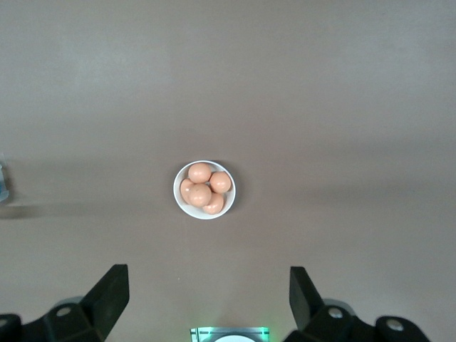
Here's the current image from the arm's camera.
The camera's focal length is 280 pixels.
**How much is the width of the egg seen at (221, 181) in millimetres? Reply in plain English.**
It's about 41mm across.

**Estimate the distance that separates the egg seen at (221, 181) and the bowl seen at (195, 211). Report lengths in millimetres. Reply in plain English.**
Somewhere around 86mm.

